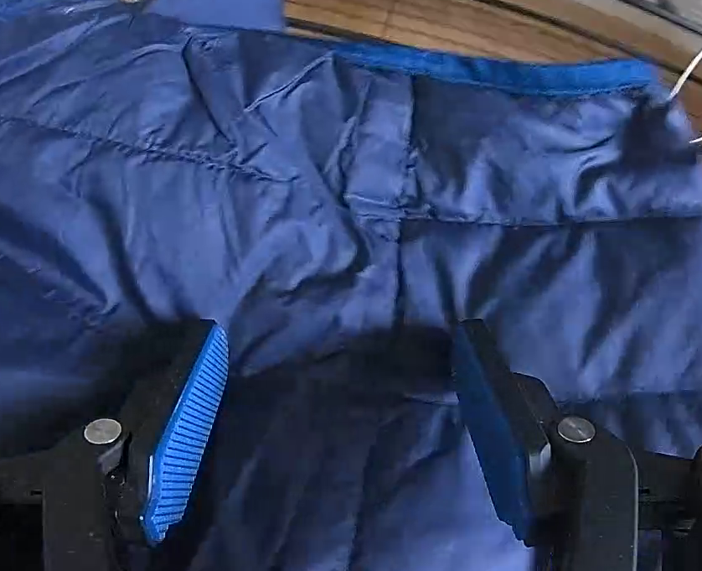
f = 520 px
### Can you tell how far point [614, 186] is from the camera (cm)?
Roughly 13.8 cm from the viewpoint.

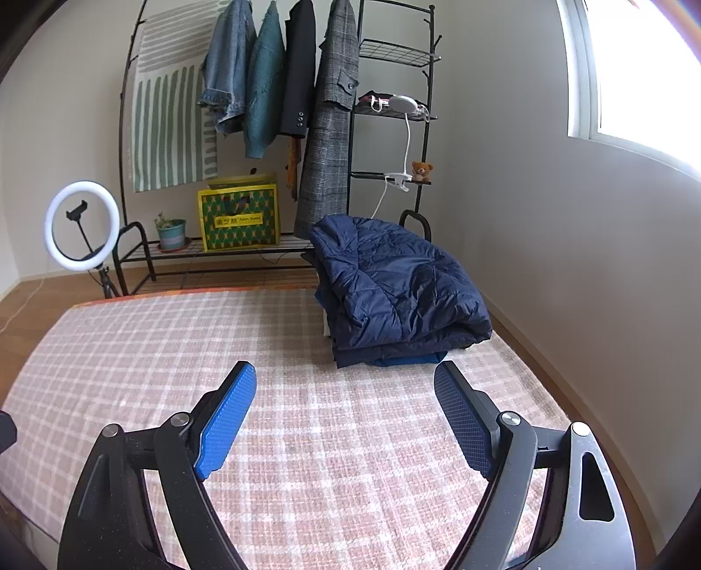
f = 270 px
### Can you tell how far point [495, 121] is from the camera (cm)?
Roughly 104.4 cm from the viewpoint.

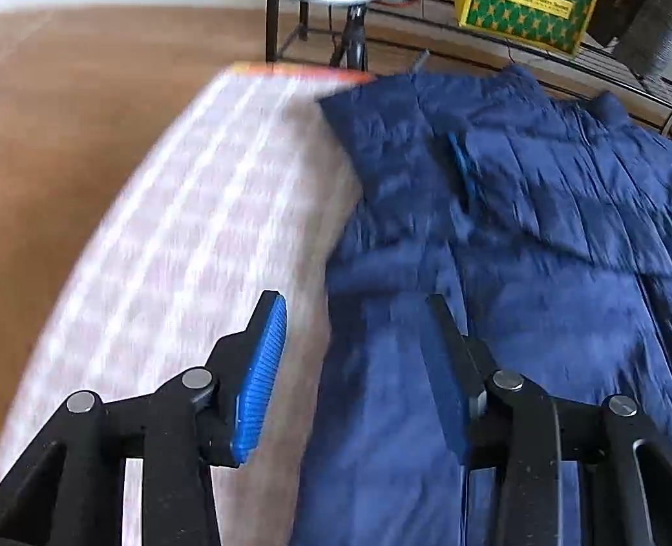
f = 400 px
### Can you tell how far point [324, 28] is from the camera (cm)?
Roughly 115.3 cm from the viewpoint.

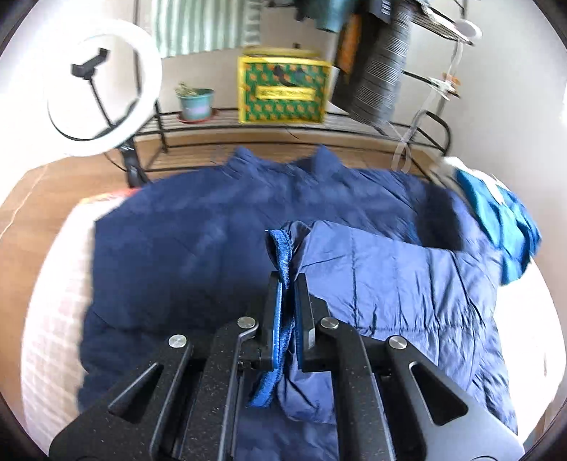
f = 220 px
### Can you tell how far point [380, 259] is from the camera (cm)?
Roughly 18.9 cm from the viewpoint.

